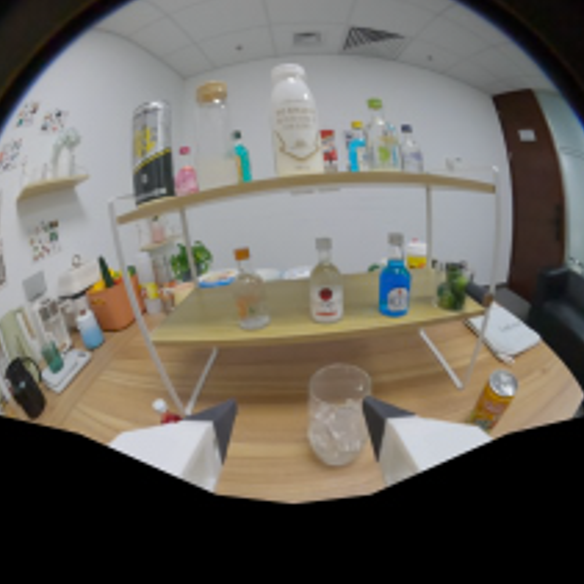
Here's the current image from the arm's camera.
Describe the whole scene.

A two-tier shelf holding bottles and a tall black can stands on a wooden table in a white-walled room. In front of it, a clear glass with ice sits between two gripper jaws, with a yellow-orange can to the right. Plants, containers and other items are in the background on the left, and a dark door and dark seat are on the right.

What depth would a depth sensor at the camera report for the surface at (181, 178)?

0.32 m

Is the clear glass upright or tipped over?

Upright

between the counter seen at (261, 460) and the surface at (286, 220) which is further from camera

the surface at (286, 220)

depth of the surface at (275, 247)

2.09 m

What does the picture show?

A gripper's view of a wooden table with a glass of ice in front of a two-level shelf of assorted bottles.

